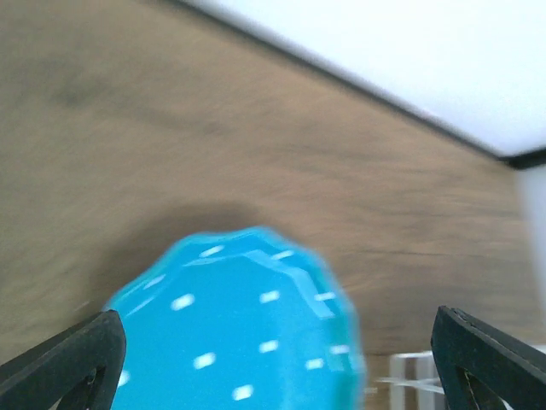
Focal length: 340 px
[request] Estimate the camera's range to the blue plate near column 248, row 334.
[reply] 23.0cm
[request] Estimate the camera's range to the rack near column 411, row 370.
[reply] 33.6cm
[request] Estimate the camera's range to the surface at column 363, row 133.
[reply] 36.6cm
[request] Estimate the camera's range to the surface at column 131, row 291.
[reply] 18.0cm
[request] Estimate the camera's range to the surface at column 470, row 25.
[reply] 31.3cm
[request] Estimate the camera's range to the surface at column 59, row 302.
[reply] 17.3cm
